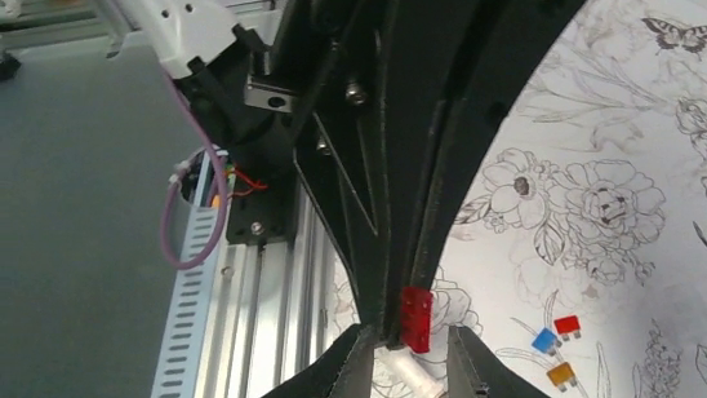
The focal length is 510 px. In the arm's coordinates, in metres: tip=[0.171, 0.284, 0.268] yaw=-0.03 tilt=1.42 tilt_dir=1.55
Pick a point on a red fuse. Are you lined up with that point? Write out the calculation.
Red fuse: pixel (417, 300)
Spot straight below the gripper: (402, 349)
Gap right in the picture ≈ 0.006 m
Gap up in the picture ≈ 0.013 m
Picture right, in the arm's axes = (cos(yaw), sin(yaw)) = (cos(-0.03), sin(-0.03)) = (1.000, -0.030)
Picture up, in the arm's axes = (-sin(yaw), cos(yaw)) = (0.030, 1.000)
Move = gap right × picture right + gap up × picture up = 0.006 × (1.000, -0.030) + 0.013 × (0.030, 1.000) = (0.006, 0.013) m
New position = tip + move = (0.171, 0.284) + (0.006, 0.013) = (0.177, 0.297) m
Length of the move = √(0.006² + 0.013²) = 0.014 m
Lined up (within 0.02 m)? 0.014 < 0.02, so yes
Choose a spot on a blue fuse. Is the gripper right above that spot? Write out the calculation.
Blue fuse: pixel (546, 343)
Spot straight below the gripper: (402, 349)
Gap right in the picture ≈ 0.083 m
Gap up in the picture ≈ 0.105 m
Picture right, in the arm's axes = (cos(yaw), sin(yaw)) = (cos(-0.03), sin(-0.03)) = (1.000, -0.030)
Picture up, in the arm's axes = (-sin(yaw), cos(yaw)) = (0.030, 1.000)
Move = gap right × picture right + gap up × picture up = 0.083 × (1.000, -0.030) + 0.105 × (0.030, 1.000) = (0.086, 0.103) m
New position = tip + move = (0.171, 0.284) + (0.086, 0.103) = (0.257, 0.387) m
Length of the move = √(0.086² + 0.103²) = 0.134 m
Lined up (within 0.02 m)? 0.134 ≥ 0.02, so no
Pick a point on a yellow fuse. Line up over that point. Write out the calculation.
Yellow fuse: pixel (560, 375)
Spot straight below the gripper: (402, 349)
Gap right in the picture ≈ 0.091 m
Gap up in the picture ≈ 0.077 m (measured parallel to the ground, though from here the point appears below the landing spot)
Picture right, in the arm's axes = (cos(yaw), sin(yaw)) = (cos(-0.03), sin(-0.03)) = (1.000, -0.030)
Picture up, in the arm's axes = (-sin(yaw), cos(yaw)) = (0.030, 1.000)
Move = gap right × picture right + gap up × picture up = 0.091 × (1.000, -0.030) + 0.077 × (0.030, 1.000) = (0.093, 0.074) m
New position = tip + move = (0.171, 0.284) + (0.093, 0.074) = (0.264, 0.358) m
Length of the move = √(0.093² + 0.074²) = 0.119 m
Lined up already (within 0.02 m)? 0.119 ≥ 0.02, so no
